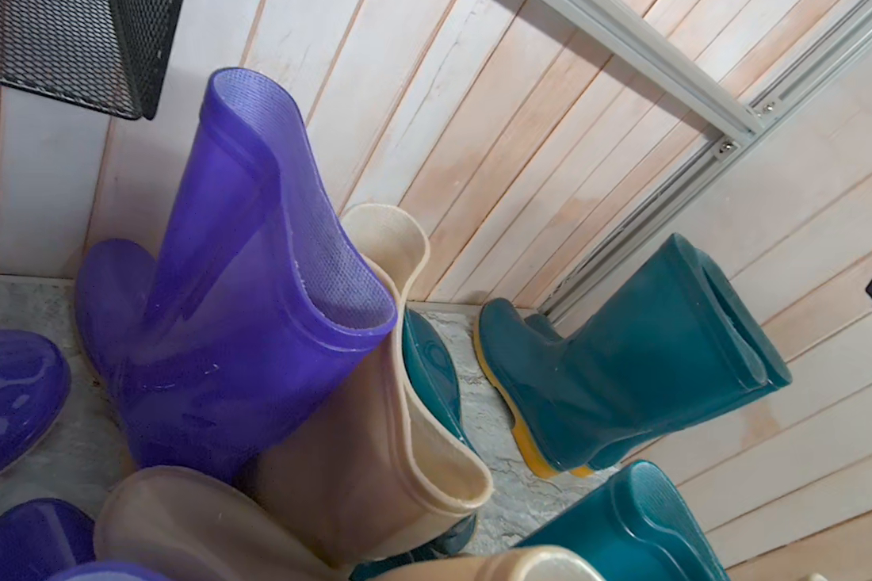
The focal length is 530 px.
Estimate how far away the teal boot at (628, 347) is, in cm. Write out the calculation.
Actual span ≈ 27.2 cm
Edge pixels: (507, 403), (737, 298)
Span in the image = √((737 − 507)² + (403 − 298)²) = 253 px
Distance = focal length × actual span / span in the image = 530 × 27.2 / 253 = 57.0 cm
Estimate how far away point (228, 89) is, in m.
0.26
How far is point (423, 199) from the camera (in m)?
0.58
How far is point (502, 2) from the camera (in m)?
0.44
